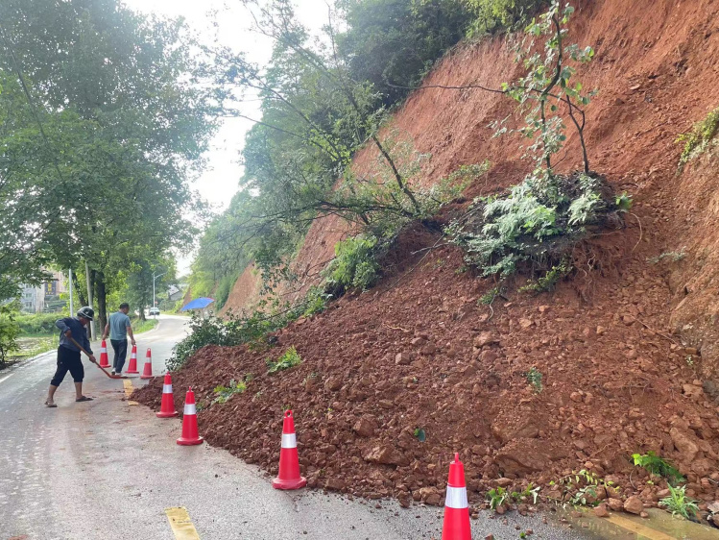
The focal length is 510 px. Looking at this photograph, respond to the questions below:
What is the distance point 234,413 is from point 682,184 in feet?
19.5

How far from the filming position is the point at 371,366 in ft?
18.8

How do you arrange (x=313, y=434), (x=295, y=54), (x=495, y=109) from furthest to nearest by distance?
(x=495, y=109), (x=295, y=54), (x=313, y=434)

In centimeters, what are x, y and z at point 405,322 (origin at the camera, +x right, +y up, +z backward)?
(61, -70, -678)

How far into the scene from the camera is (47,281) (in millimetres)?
11754

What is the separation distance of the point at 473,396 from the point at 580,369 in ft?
3.46

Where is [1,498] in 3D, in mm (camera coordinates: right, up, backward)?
(-2825, -1798, -3963)

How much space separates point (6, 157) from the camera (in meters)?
10.5

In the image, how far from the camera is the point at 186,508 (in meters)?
3.73

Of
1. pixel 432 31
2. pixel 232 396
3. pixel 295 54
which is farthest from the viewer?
pixel 432 31

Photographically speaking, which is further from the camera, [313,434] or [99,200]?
[99,200]

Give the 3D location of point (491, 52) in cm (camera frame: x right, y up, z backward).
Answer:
(324, 533, -1256)

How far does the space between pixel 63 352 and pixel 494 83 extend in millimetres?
10348

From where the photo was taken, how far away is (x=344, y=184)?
358 inches

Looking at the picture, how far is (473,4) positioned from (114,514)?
39.8ft

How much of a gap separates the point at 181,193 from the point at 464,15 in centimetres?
1156

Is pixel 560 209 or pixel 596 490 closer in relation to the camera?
pixel 596 490

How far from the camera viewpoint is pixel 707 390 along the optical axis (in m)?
4.48

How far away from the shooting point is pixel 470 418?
4.50 m

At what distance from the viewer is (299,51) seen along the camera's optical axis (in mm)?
9129

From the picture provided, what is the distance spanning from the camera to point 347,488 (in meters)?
4.00

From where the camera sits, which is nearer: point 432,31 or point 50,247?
point 50,247

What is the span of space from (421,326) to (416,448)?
7.62 feet
